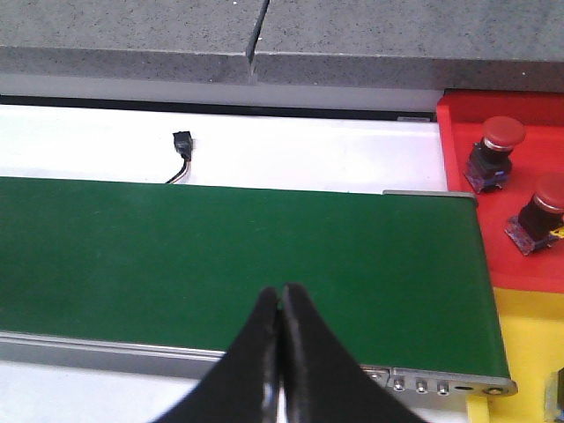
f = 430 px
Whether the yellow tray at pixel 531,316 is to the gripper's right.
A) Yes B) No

A

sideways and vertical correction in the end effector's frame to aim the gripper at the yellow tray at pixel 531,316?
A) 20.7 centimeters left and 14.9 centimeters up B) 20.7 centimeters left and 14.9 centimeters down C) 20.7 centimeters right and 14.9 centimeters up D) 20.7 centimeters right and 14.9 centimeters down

D

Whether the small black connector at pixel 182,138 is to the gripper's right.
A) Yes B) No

B

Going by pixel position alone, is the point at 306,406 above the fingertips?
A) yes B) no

B

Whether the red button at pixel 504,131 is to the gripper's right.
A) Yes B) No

A

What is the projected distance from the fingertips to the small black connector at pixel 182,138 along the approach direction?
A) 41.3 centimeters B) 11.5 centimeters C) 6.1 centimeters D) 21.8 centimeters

A

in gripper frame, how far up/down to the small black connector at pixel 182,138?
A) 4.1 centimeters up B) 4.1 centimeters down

B

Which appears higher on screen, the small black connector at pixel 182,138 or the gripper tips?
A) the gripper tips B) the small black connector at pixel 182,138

B

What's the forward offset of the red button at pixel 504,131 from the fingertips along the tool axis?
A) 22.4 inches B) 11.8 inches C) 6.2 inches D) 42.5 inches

B

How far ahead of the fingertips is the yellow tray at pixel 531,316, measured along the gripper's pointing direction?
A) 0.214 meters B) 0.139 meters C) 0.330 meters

A

